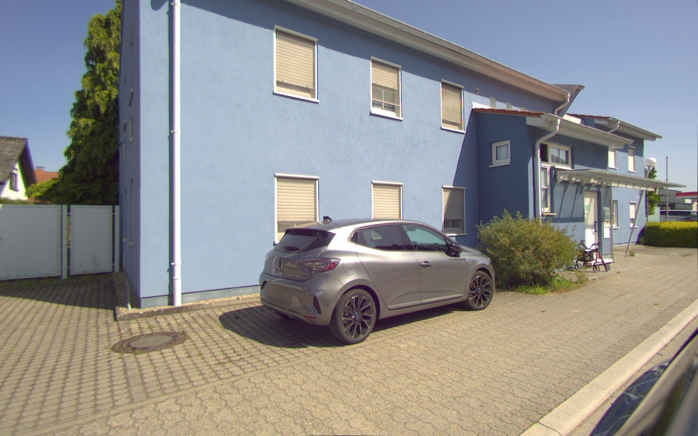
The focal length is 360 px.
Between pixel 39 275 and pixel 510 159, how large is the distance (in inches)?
495

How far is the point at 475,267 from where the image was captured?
18.4 feet

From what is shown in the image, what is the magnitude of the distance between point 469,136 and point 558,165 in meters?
2.51

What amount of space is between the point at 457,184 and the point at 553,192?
266 centimetres

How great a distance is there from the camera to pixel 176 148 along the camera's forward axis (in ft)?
19.0

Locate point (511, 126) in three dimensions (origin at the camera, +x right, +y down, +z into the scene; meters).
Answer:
(4.49, -2.25, 9.69)

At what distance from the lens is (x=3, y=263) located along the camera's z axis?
28.9ft

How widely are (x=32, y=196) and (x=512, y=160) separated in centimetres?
1562

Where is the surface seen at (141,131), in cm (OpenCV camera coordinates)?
(-315, -123, 561)

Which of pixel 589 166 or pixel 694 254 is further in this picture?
pixel 694 254

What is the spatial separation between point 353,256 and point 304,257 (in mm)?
577

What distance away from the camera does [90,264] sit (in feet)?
32.1

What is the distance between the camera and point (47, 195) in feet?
41.7

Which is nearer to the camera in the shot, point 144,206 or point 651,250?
point 144,206

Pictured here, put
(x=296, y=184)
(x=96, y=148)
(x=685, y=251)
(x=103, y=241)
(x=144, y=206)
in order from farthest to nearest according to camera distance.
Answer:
(x=685, y=251) → (x=96, y=148) → (x=103, y=241) → (x=296, y=184) → (x=144, y=206)

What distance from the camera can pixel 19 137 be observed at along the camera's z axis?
21.2 meters

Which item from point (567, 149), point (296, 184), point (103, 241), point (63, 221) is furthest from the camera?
point (567, 149)

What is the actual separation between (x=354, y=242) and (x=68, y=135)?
48.2 ft

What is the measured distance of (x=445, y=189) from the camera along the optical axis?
9.61m

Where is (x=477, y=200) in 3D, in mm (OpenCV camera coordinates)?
(3796, -383, 10315)

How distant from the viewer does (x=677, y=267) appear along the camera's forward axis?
1043 cm

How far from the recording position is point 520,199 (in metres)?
9.38

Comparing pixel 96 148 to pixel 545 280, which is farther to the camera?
pixel 96 148
